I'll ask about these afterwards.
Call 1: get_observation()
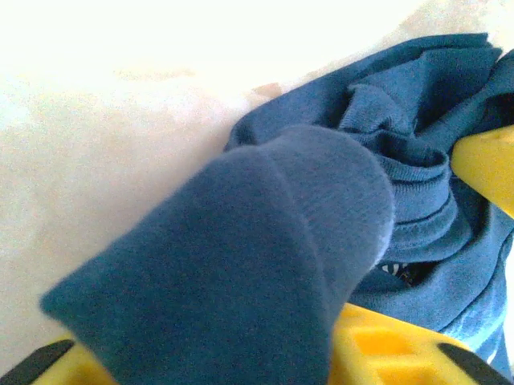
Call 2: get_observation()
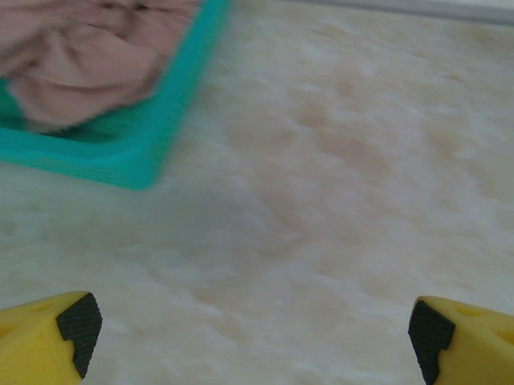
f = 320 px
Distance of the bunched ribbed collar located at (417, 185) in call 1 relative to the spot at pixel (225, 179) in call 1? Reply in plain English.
0.081 m or so.
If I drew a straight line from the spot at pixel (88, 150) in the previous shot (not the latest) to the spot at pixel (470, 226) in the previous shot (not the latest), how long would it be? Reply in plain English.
Roughly 0.153 m.
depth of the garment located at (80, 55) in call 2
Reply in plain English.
Close to 0.315 m.
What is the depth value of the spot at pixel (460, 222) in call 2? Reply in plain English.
Looks like 0.270 m.
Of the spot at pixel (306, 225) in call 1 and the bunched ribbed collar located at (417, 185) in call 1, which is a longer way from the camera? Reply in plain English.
The bunched ribbed collar located at (417, 185) in call 1 is further away.
